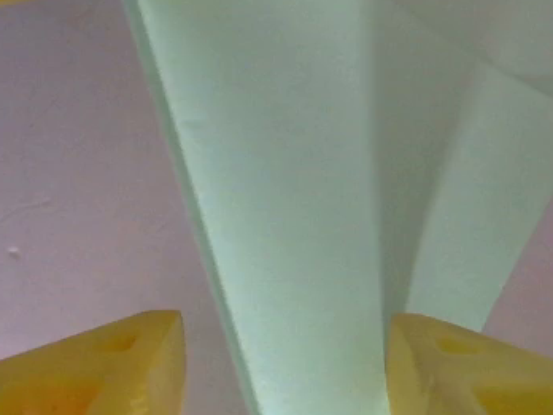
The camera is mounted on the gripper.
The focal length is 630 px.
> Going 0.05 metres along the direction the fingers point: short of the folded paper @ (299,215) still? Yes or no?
no
